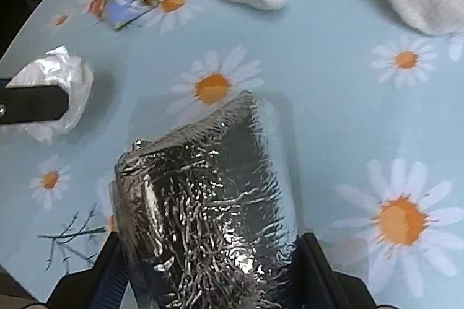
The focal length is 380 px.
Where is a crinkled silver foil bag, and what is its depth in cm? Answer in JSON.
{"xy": [214, 236], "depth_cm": 9.6}
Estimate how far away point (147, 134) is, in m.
0.234
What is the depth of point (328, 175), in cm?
18.0
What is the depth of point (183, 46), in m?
0.254
